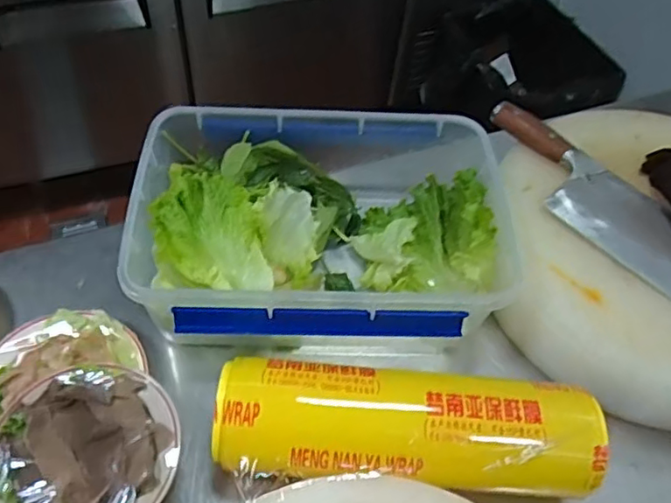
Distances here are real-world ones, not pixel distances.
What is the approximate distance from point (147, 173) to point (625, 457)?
1.707 feet

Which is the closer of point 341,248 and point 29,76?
point 341,248

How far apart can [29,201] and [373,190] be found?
1.059 m

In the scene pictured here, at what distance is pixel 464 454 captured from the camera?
471 mm

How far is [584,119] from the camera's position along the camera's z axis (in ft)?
2.372

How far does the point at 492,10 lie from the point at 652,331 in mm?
983

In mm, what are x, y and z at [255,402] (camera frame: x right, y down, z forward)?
(-63, 118, 469)

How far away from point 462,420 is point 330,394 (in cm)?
10.5

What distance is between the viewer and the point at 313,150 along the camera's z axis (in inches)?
25.63

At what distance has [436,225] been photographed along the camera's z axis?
0.655 meters

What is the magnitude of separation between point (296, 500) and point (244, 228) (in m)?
0.246

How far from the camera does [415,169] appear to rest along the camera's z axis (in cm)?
68.5

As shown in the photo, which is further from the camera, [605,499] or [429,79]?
[429,79]

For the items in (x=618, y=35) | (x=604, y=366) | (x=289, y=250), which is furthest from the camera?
(x=618, y=35)

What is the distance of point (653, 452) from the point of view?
55.7 centimetres

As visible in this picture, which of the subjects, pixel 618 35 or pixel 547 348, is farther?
pixel 618 35

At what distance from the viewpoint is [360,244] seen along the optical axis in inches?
25.44

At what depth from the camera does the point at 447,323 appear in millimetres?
529

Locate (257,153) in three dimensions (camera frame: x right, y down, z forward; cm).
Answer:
(-8.2, -10.3, 63.1)

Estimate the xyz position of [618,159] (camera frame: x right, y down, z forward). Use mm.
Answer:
(303, -98, 650)

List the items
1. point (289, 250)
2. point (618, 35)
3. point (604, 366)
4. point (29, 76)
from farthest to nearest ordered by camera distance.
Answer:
point (29, 76) → point (618, 35) → point (289, 250) → point (604, 366)

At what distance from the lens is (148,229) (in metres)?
0.553

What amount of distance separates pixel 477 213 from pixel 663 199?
0.197 meters
